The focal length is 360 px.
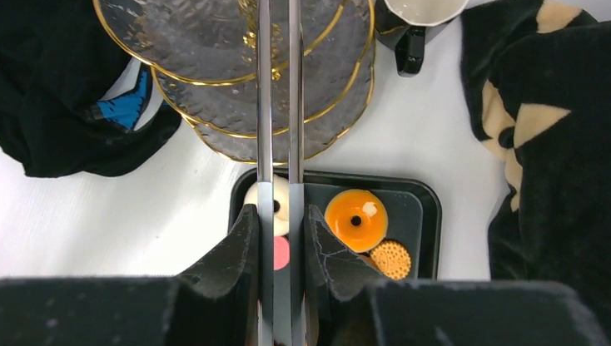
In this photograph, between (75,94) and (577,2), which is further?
(577,2)

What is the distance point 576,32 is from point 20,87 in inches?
23.17

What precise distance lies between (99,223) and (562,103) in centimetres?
52.0

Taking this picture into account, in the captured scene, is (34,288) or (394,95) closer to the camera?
(34,288)

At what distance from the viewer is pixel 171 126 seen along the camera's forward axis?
1.428ft

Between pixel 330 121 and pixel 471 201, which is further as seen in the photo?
pixel 471 201

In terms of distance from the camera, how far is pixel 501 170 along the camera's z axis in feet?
1.418

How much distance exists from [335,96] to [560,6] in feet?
0.994

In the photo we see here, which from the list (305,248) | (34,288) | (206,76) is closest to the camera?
(34,288)

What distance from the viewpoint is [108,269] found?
443mm

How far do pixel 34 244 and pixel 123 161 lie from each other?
17.1cm

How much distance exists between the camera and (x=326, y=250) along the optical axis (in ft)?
0.312

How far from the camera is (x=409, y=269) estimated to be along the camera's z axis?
0.433 metres

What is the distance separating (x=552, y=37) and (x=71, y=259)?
1.966ft

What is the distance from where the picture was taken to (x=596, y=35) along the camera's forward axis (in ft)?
1.082

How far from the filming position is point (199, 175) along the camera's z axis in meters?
0.441

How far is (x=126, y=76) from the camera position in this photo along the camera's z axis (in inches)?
14.99

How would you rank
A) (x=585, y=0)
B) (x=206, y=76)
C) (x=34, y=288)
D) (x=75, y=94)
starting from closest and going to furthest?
(x=34, y=288) → (x=206, y=76) → (x=75, y=94) → (x=585, y=0)

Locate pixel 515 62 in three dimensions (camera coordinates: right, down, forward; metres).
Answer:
(0.217, -0.114, 0.381)

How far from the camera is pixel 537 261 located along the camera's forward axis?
38.6 cm

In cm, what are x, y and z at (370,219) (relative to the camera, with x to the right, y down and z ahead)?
(7.1, 5.2, 40.4)

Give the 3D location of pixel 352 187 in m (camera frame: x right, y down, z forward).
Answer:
(0.056, 0.017, 0.436)

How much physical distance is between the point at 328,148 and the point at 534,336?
0.407 m
